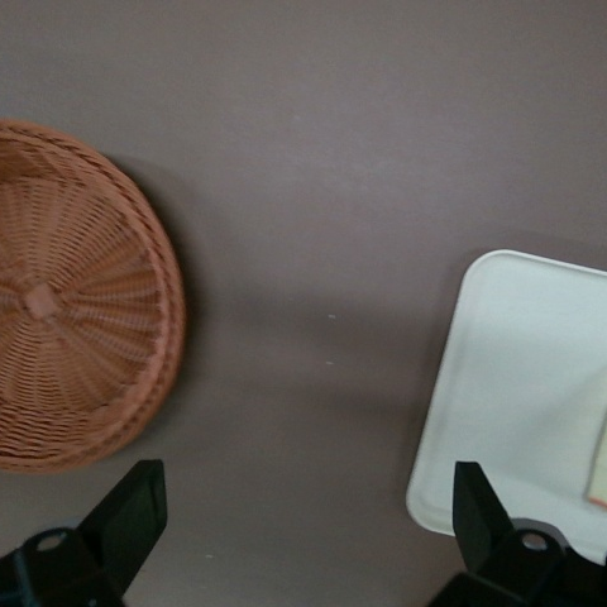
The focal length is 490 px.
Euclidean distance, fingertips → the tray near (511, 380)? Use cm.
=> Close to 31.3 cm.
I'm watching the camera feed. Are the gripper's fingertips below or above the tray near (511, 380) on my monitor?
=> The gripper's fingertips appear below the tray near (511, 380) in the frame.
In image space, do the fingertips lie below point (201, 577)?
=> No.
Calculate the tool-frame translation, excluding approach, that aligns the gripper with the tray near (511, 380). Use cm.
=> You'd move 15.7 cm to the right and 5.4 cm down.
